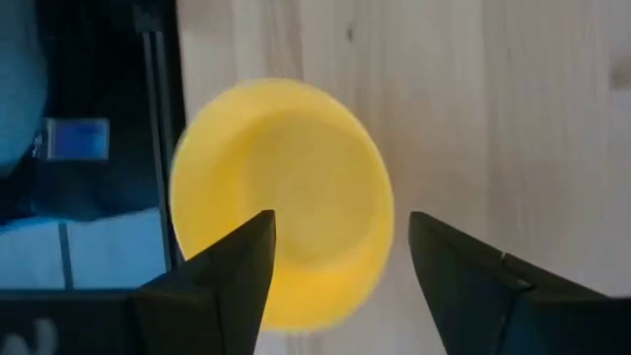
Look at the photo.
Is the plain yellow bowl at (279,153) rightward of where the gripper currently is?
no
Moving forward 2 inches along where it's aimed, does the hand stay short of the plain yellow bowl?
no
